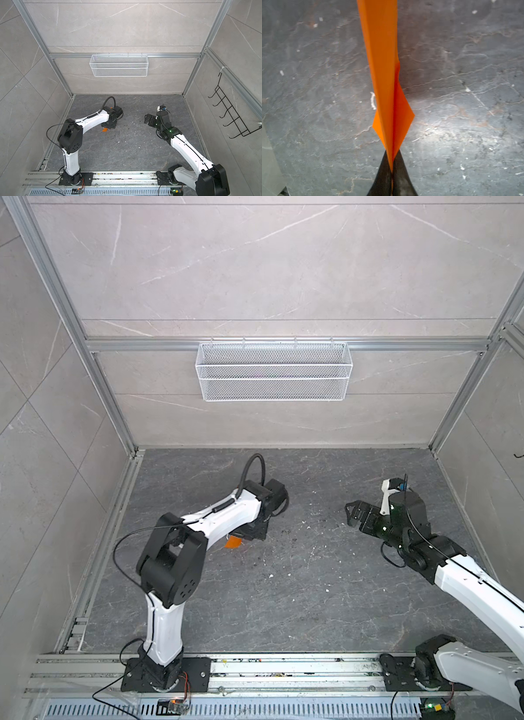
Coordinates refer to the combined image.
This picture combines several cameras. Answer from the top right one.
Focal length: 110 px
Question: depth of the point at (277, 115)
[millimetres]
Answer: I'd say 258 millimetres.

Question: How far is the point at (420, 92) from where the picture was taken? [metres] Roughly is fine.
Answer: It's 0.13 metres away.

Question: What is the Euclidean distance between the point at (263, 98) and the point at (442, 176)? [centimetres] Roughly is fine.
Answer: Looks like 41 centimetres.

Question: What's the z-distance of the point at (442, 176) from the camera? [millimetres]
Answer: Somewhere near 155 millimetres.

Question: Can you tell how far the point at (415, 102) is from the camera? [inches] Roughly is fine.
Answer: I'd estimate 5 inches.

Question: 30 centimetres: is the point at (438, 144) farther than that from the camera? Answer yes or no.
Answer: no

